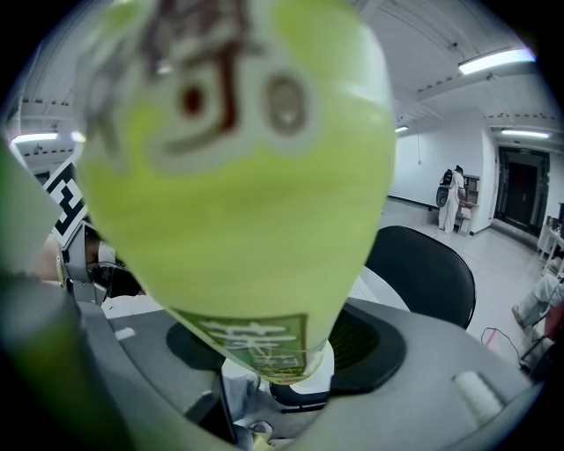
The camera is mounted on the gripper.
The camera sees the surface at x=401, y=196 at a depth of 3.50 metres.
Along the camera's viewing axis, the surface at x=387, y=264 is 0.36 metres out.
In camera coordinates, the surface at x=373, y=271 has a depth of 0.41 metres.
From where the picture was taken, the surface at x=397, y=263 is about 0.32 metres away.
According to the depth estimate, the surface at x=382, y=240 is 0.40 metres from the camera.
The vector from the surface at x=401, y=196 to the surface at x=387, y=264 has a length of 4.97 metres.
